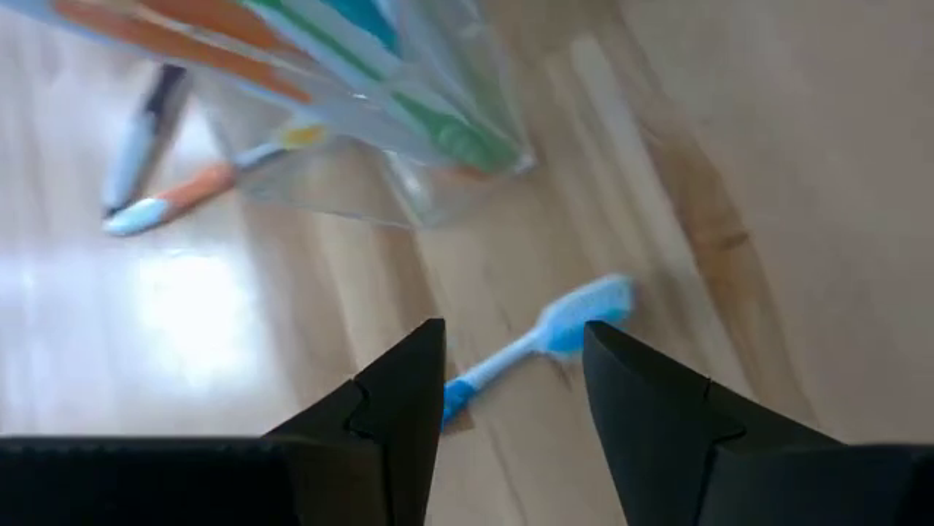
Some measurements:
The lateral shift required before the jaws line up with the toothbrush at <342, 46> is 4 centimetres to the left.
Measured along the approach axis, the fingertips are short of the toothbrush at <342, 46> by 4 centimetres.
